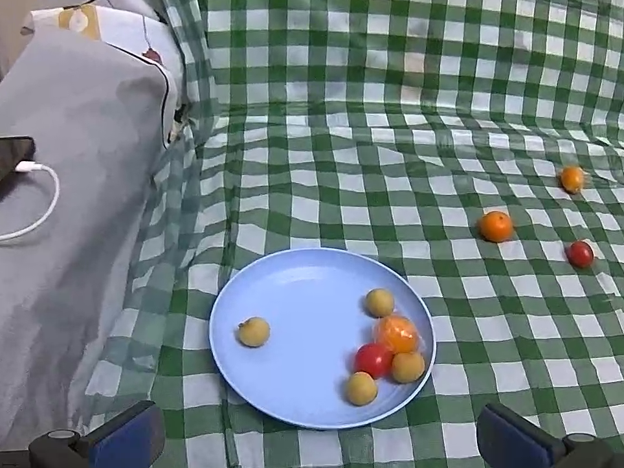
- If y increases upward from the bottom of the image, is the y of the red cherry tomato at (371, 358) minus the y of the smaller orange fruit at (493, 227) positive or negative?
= negative
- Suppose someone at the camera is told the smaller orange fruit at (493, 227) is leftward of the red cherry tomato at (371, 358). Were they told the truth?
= no
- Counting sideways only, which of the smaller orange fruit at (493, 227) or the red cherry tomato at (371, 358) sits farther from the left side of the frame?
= the smaller orange fruit
